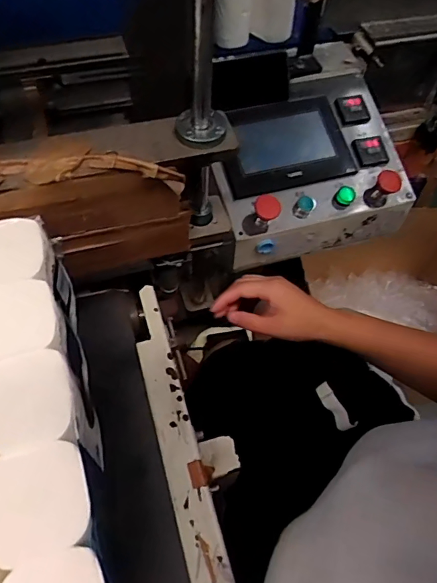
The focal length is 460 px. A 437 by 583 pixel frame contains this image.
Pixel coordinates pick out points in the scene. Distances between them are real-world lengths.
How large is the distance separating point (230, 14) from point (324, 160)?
30.7 cm

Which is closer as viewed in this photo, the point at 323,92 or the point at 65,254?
the point at 65,254

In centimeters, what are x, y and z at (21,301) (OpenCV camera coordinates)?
(-17.0, 0.9, 39.3)

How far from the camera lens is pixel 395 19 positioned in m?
0.89

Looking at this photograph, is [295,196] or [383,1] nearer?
[295,196]

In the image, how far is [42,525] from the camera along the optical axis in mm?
305

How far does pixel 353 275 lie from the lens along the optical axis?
52.76 inches

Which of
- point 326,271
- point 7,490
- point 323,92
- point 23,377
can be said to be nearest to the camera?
point 7,490

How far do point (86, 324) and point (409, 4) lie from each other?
2.870 ft

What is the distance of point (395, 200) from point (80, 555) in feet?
2.21

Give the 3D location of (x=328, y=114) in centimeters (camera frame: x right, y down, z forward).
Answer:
(18.6, -29.9, 77.3)

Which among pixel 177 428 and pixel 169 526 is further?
pixel 177 428

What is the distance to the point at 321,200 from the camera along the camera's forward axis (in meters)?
0.74

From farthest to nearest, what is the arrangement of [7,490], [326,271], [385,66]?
[326,271]
[385,66]
[7,490]

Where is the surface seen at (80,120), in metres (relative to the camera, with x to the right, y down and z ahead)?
(-0.201, -0.247, 0.664)

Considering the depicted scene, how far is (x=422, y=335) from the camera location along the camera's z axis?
51.9 centimetres

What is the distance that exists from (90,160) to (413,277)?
1.19 metres

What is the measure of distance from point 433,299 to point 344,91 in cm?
73.6

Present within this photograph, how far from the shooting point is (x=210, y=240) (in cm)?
58.8

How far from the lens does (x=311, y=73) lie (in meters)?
0.80

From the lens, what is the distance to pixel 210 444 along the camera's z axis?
1.626 ft

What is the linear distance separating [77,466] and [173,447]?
0.483 feet

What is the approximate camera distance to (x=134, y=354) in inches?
20.16
